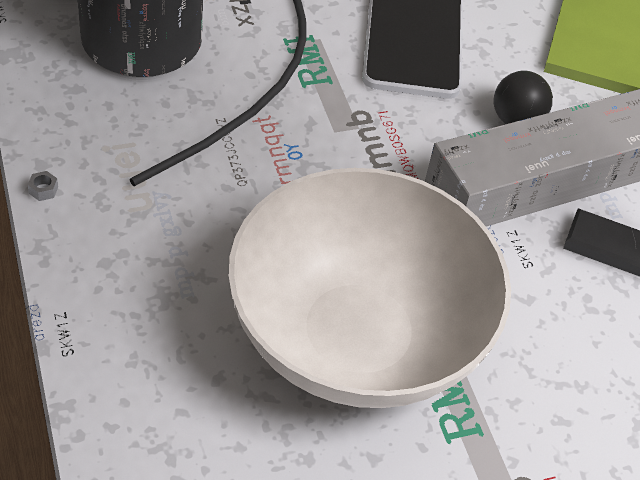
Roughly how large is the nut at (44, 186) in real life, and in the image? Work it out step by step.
True size: about 1.8 cm
Edge pixels: (28, 186), (57, 186)
Apparent size = 57 - 28 = 29 px
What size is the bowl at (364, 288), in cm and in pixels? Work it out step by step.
True size: about 15.4 cm
Edge pixels: (231, 288), (510, 288)
Apparent size = 510 - 231 = 279 px
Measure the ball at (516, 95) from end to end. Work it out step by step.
True size: about 3.8 cm
Edge pixels: (494, 102), (549, 87)
Apparent size = sqrt((549 - 494)^2 + (102 - 87)^2) = 57 px
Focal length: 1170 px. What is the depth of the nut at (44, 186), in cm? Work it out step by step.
Distance from the camera = focal length * true size / apparent size = 1170 * 1.8 / 29 = 72.6 cm
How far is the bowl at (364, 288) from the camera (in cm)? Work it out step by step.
Distance from the camera = focal length * true size / apparent size = 1170 * 15.4 / 279 = 64.6 cm
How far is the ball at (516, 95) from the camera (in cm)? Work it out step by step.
Distance from the camera = focal length * true size / apparent size = 1170 * 3.8 / 57 = 78.0 cm
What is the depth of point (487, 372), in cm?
68.1
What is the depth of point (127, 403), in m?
0.65
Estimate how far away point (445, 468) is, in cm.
63.9
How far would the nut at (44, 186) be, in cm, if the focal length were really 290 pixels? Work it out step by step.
Distance from the camera = focal length * true size / apparent size = 290 * 1.8 / 29 = 18.0 cm
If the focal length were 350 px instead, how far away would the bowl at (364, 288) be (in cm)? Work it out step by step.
Distance from the camera = focal length * true size / apparent size = 350 * 15.4 / 279 = 19.3 cm
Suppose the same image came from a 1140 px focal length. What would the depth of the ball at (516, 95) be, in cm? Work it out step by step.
Distance from the camera = focal length * true size / apparent size = 1140 * 3.8 / 57 = 76.0 cm
